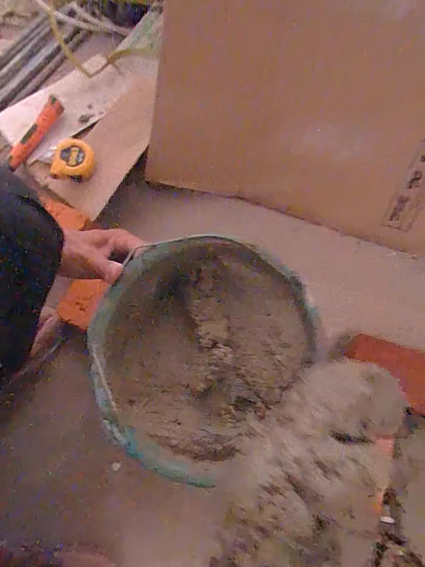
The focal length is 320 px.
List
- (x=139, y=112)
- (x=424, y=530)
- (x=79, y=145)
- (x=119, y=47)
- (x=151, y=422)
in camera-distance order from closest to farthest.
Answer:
(x=151, y=422) < (x=424, y=530) < (x=79, y=145) < (x=139, y=112) < (x=119, y=47)

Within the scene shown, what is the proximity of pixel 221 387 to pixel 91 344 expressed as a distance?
0.526 feet

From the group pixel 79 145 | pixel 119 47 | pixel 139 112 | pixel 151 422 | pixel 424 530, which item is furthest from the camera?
pixel 119 47

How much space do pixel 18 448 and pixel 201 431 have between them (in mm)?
184

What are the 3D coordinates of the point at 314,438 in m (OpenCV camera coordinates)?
(0.076, 0.115, 0.238)

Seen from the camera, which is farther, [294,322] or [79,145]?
[79,145]

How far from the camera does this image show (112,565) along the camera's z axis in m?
0.456

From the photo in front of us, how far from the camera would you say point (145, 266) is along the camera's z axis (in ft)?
1.219

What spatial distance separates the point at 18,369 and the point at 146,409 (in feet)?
0.466

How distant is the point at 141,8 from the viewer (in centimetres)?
64.1

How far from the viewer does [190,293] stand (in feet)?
1.291

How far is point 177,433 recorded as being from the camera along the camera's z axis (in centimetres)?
36.2

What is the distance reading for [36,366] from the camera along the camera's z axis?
0.340 meters

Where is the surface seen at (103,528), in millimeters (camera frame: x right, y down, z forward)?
(-160, 359, 469)

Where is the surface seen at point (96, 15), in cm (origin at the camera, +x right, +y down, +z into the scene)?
(-25.5, -58.9, 70.5)

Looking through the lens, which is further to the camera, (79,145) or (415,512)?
(79,145)

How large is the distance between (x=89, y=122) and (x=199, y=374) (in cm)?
58.9

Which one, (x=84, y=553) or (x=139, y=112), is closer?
(x=84, y=553)

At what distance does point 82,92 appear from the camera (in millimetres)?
663

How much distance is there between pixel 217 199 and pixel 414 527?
22.88 inches

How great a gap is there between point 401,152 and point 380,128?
0.057 m

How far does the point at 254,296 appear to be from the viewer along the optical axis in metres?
0.398

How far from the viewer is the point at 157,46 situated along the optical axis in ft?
2.149
